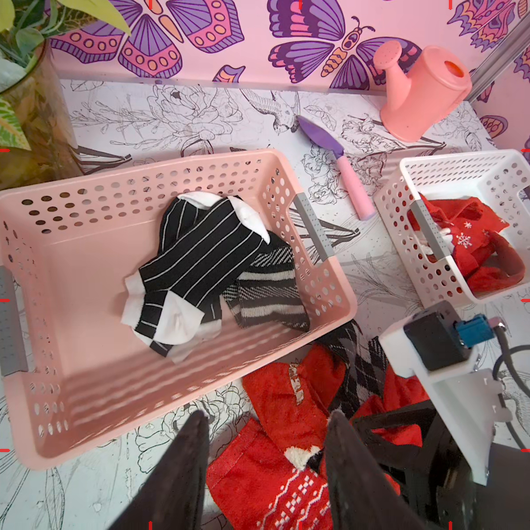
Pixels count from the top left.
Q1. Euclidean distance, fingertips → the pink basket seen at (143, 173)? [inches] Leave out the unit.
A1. 11.1

